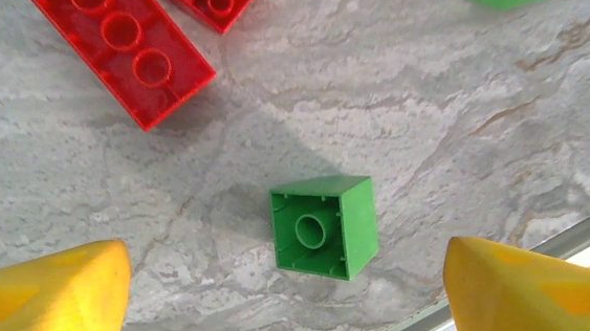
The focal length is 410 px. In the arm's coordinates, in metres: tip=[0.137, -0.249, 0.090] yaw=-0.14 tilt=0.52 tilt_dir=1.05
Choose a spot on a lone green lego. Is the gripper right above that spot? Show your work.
Lone green lego: at (323, 225)
Where the gripper would land: (246, 198)
Error right in the image ~ 0.026 m
Error up in the image ~ -0.006 m
Image right, in the arm's axes = (cos(yaw), sin(yaw)) = (cos(-0.14), sin(-0.14)) = (0.990, -0.140)
Image up, in the arm's axes = (-sin(yaw), cos(yaw)) = (0.140, 0.990)
Move = error right * image right + error up * image up = 0.026 * (0.990, -0.140) + (-0.006) * (0.140, 0.990) = (0.025, -0.010) m
New position = tip + move = (0.137, -0.249) + (0.025, -0.010) = (0.162, -0.259) m
Length of the move = sqrt(0.025**2 + (-0.010)**2) = 0.027 m
Lined up (within 0.02 m)? 0.027 >= 0.02, so no
